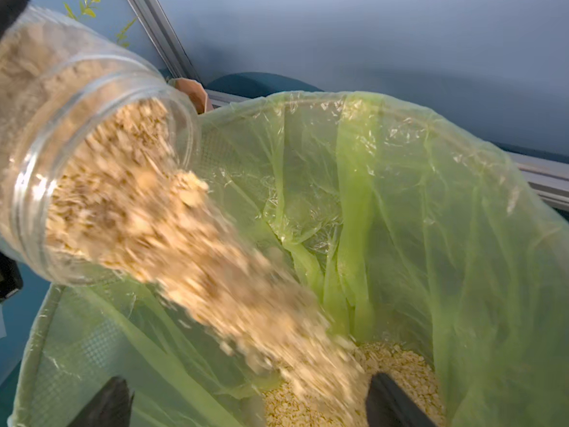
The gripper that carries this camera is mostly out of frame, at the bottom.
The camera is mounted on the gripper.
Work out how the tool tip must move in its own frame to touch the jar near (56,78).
5.3 centimetres left, 7.8 centimetres up, 3.5 centimetres forward.

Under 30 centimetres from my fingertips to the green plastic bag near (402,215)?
Yes.

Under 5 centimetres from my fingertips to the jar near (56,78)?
No.

